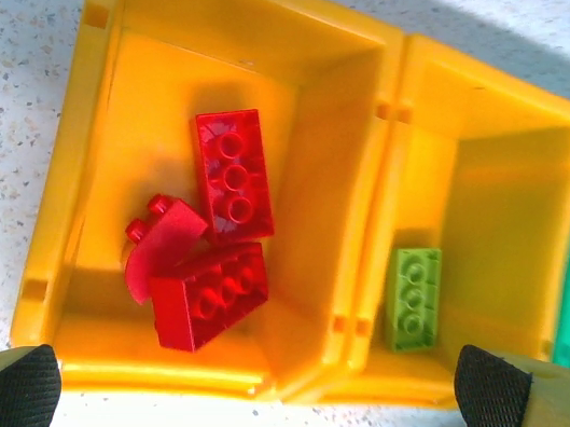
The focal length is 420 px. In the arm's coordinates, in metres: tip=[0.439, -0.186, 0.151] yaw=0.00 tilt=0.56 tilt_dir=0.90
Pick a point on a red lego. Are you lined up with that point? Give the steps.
Red lego: at (207, 292)
Where the gripper would land: (184, 291)
Gap right in the picture: about 0.011 m
Gap up in the picture: about -0.003 m
Picture right, in the arm's axes = (cos(yaw), sin(yaw)) = (cos(0.00), sin(0.00)) = (1.000, 0.000)
Picture up, in the arm's axes = (-sin(yaw), cos(yaw)) = (0.000, 1.000)
Move = gap right * picture right + gap up * picture up = 0.011 * (1.000, 0.000) + (-0.003) * (0.000, 1.000) = (0.011, -0.003) m
Goal = tip + move = (0.439, -0.186) + (0.011, -0.003) = (0.450, -0.189) m
Length of the move = sqrt(0.011^2 + (-0.003)^2) = 0.011 m
Lined up (within 0.02 m)? 0.011 < 0.02, so yes
